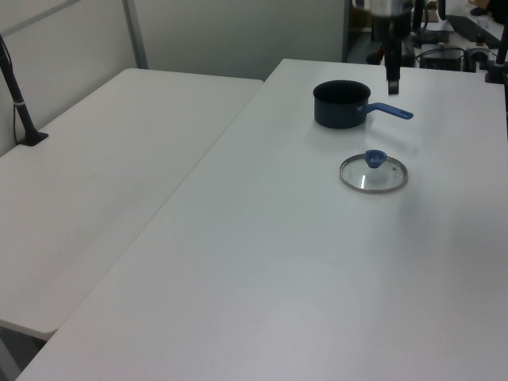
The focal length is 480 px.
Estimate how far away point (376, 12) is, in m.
0.964
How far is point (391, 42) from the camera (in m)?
0.991
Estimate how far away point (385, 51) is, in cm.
102.6
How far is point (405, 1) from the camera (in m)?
0.940
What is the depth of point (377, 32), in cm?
99.9
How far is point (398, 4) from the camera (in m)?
0.939
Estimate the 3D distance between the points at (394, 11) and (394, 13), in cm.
0.4
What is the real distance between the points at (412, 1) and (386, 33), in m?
0.075
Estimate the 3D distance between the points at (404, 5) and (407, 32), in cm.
6.2
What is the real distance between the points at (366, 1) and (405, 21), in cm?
8.7
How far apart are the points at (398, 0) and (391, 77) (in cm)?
15.0
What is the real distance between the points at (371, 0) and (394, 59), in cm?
12.4
